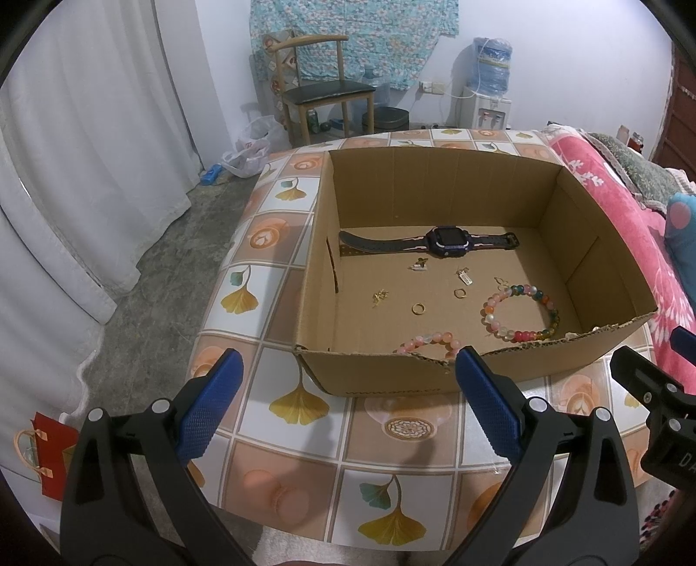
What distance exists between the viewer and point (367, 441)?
190 mm

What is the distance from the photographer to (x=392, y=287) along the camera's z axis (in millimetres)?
278

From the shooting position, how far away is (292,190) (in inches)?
16.02

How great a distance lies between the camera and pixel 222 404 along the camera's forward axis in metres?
0.08

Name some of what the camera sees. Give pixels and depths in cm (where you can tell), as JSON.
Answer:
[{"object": "cardboard box", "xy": [435, 375], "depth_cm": 15.2}, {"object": "tabletop", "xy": [305, 440], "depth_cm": 19.3}, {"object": "smartwatch", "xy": [448, 242], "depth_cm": 29.1}, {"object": "pink bead bracelet", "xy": [429, 340]}]

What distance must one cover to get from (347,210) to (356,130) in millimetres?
1457

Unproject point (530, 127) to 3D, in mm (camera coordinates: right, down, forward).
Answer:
(1344, -1115, 1416)

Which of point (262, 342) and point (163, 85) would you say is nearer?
point (262, 342)

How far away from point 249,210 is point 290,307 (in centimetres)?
22.0

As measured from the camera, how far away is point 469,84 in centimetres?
126.4

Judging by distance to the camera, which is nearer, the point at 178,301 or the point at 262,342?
the point at 262,342

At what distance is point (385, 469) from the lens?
0.570 ft

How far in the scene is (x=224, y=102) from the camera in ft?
3.75

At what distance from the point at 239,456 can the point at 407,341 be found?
189 mm

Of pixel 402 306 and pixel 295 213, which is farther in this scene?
pixel 295 213

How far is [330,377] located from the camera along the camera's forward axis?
0.16 m

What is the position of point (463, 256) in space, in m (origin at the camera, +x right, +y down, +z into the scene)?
(0.133, -0.025, 0.294)

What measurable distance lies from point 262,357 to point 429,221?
0.25 m
